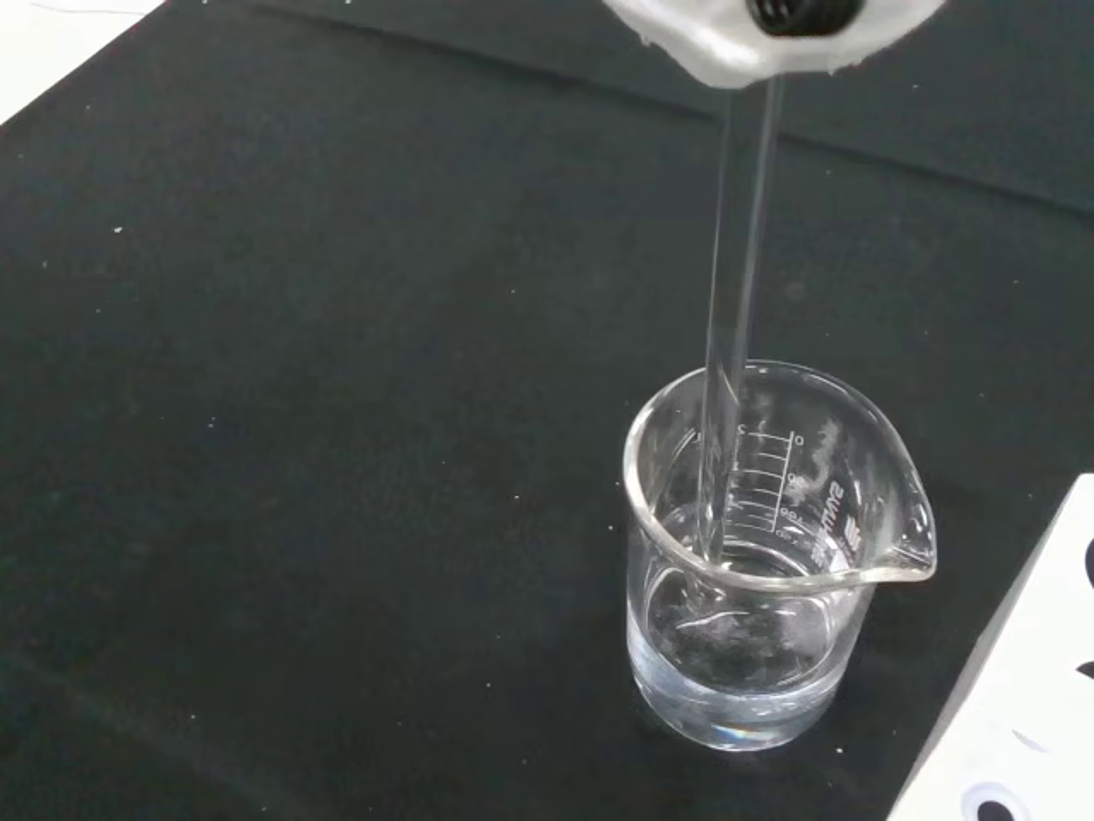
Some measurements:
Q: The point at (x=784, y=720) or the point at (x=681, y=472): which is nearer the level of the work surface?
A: the point at (x=784, y=720)
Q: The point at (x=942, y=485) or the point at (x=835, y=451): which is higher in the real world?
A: the point at (x=835, y=451)
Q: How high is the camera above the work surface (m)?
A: 0.305 meters
